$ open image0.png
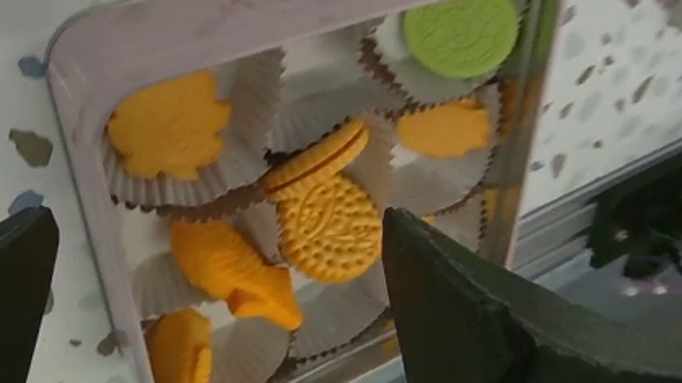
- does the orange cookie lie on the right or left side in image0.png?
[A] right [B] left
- B
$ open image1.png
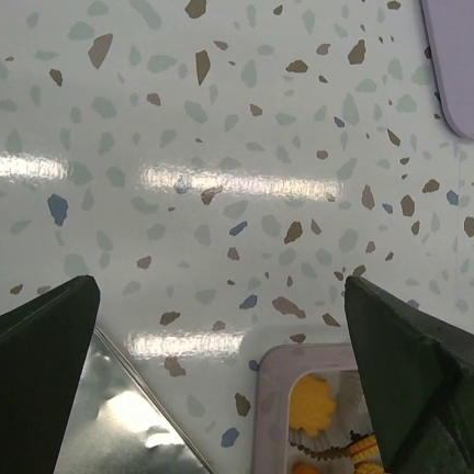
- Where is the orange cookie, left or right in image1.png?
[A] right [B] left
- A
